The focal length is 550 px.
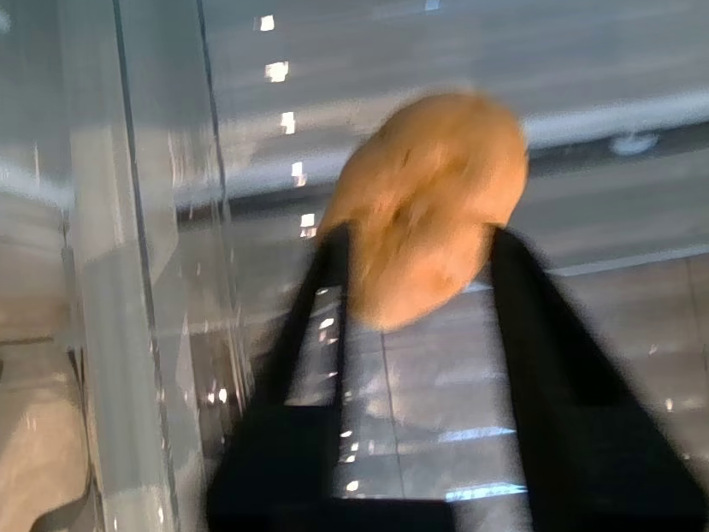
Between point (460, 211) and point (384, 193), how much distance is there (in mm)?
26

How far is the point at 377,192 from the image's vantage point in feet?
0.607

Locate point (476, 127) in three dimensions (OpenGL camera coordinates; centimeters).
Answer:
(4.0, 4.6, -18.0)

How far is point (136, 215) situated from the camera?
0.687 ft

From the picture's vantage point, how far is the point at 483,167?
0.180 m

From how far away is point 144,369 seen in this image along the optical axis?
0.202 meters

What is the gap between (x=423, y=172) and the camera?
183 millimetres

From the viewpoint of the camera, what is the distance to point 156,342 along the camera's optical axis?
0.204 m

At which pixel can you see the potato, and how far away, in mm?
[434, 186], 183 mm

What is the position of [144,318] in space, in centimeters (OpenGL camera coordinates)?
(-7.7, -1.9, -20.5)

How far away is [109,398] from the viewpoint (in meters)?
0.198

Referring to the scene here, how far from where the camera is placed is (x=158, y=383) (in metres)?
0.201
